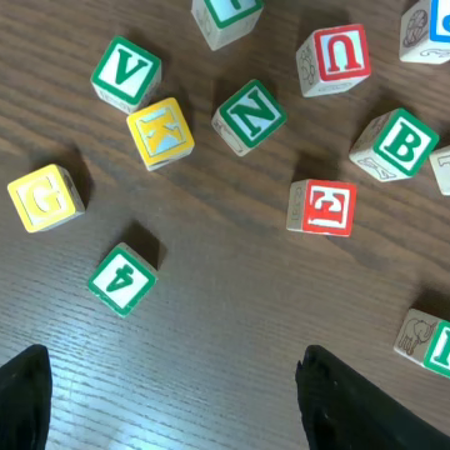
### To pick up the green cube @ (123, 280), how wide is it across? No need to be exact.
~3 cm

### How far should the jaws open to grab the yellow cube @ (159, 126)? No need to be exact.
~3 cm

### Please determine how far apart the yellow cube @ (159, 126) and the green cube @ (123, 280) are. No need to be exact.
~9 cm

### At what distance from the camera does the yellow cube @ (159, 126) appear? No need to be exact.
~23 cm

